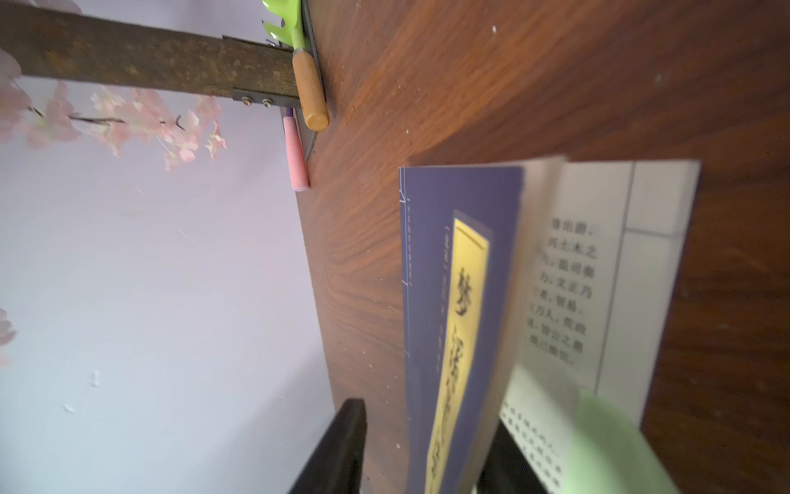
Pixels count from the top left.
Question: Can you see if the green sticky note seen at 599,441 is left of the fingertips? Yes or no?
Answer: no

